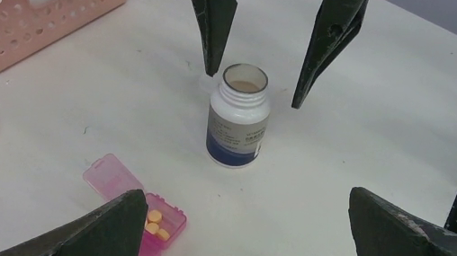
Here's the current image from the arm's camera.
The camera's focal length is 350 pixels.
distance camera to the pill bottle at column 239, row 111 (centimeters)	26
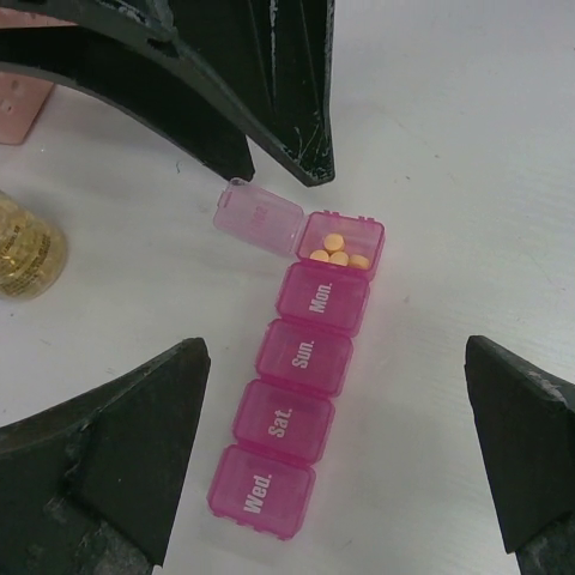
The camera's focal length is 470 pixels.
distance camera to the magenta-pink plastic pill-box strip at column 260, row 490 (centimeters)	18
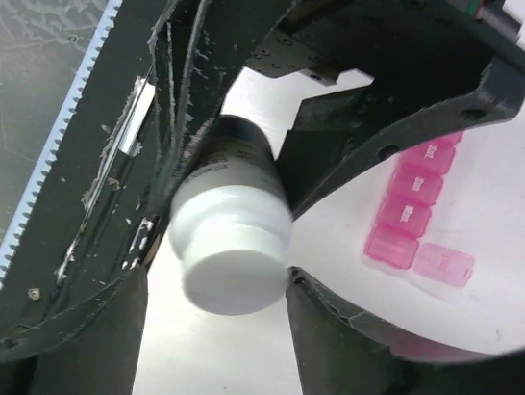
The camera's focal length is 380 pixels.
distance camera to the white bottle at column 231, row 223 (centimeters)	13
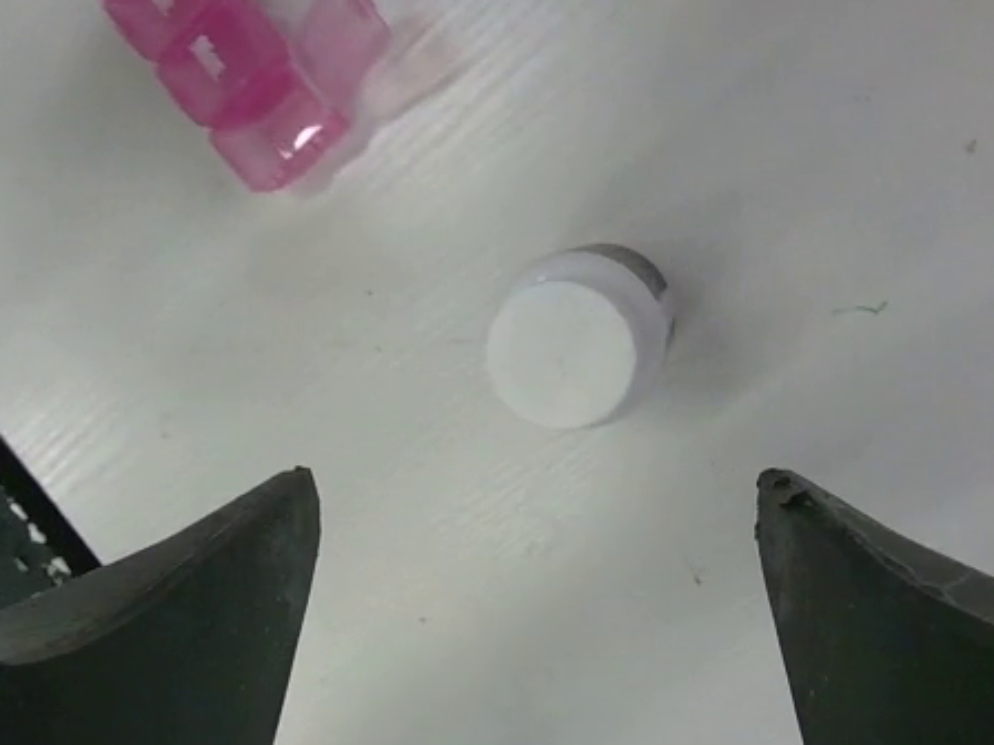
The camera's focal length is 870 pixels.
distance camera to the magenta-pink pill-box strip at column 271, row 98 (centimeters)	29
